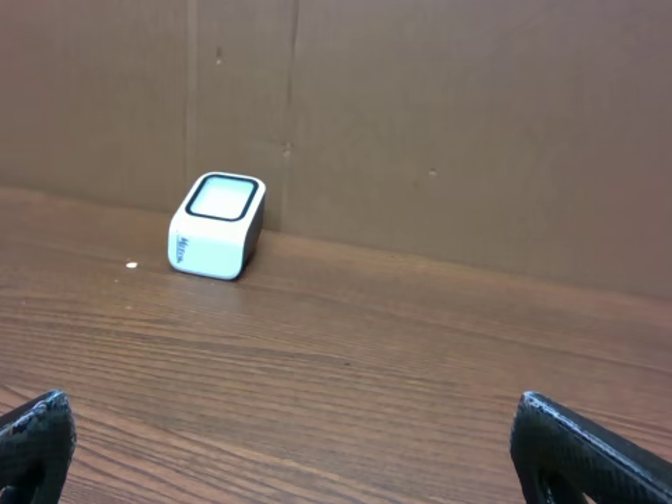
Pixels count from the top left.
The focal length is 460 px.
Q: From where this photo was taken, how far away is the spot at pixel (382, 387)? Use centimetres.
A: 38.7
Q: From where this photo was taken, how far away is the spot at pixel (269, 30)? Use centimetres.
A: 55.9
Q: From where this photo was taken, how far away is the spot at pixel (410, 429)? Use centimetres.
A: 34.9
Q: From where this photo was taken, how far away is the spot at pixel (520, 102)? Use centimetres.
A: 55.4
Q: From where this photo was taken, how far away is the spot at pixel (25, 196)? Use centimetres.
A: 66.7
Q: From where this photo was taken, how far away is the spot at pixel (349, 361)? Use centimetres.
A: 41.2
